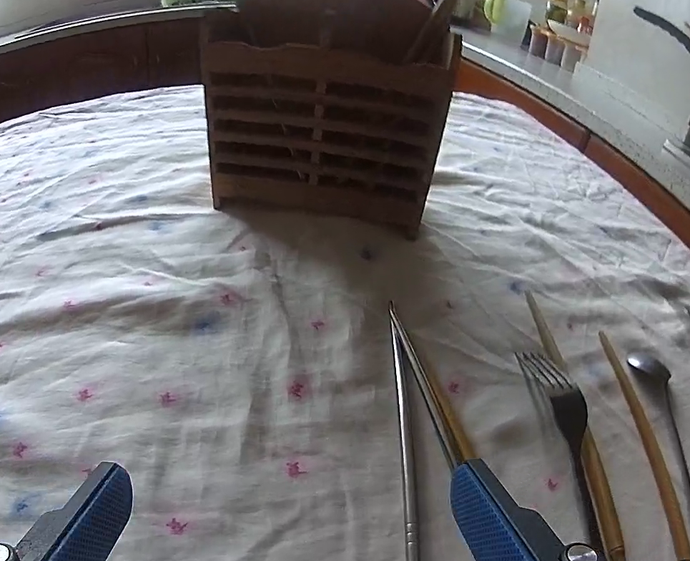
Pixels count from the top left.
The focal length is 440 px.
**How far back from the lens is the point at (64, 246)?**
9.6 in, roughly.

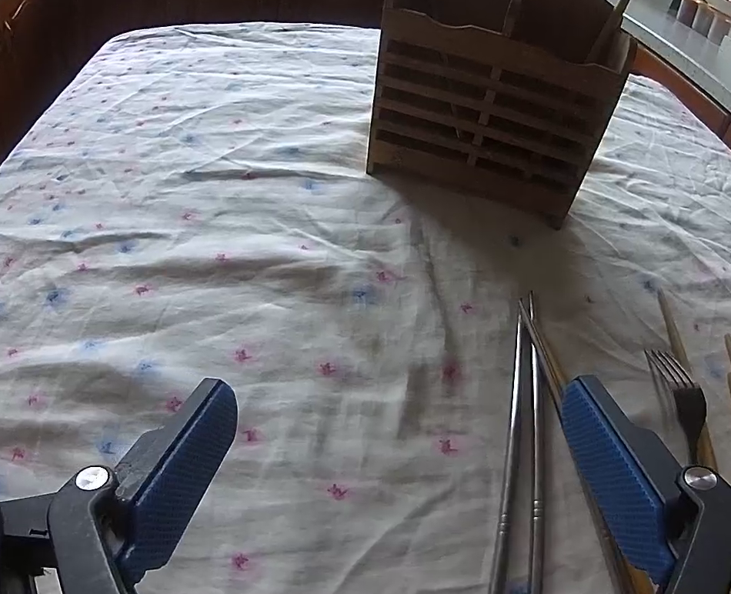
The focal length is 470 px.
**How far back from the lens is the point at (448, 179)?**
12.1 in, roughly.

